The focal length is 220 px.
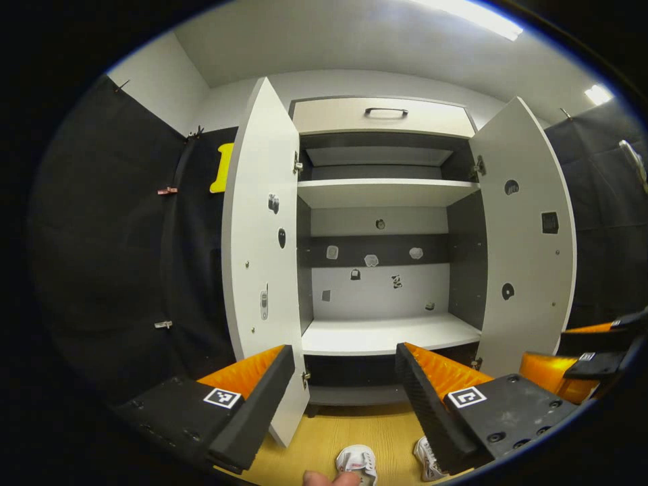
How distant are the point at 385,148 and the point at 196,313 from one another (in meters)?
1.101

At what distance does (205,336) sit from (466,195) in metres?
1.251

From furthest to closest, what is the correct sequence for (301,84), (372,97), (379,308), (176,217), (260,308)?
(301,84)
(176,217)
(379,308)
(372,97)
(260,308)

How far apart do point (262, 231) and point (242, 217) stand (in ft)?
0.215

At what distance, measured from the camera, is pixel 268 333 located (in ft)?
1.030

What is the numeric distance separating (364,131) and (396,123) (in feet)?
0.296

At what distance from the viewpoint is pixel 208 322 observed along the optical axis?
0.867 m

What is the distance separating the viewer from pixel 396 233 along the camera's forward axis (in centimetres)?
71.8

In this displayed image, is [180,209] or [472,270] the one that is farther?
[180,209]

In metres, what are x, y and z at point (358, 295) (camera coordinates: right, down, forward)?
(0.119, 0.211, 0.726)

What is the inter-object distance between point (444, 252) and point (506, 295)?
38.5 cm

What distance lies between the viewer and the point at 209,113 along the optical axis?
991 mm

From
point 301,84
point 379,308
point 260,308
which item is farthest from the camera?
point 301,84

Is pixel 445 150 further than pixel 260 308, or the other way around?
pixel 445 150

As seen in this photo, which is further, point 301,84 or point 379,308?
point 301,84

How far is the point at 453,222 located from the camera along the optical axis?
0.618m

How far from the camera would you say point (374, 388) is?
48.3cm

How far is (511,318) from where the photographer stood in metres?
0.282

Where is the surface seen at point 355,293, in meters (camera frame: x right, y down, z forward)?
(0.108, 0.200, 0.728)

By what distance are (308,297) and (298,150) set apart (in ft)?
1.632

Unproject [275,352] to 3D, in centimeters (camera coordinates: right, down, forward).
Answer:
(-3.8, 9.2, 13.9)

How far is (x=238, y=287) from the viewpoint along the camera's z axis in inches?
9.64

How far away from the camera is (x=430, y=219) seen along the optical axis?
2.298 ft
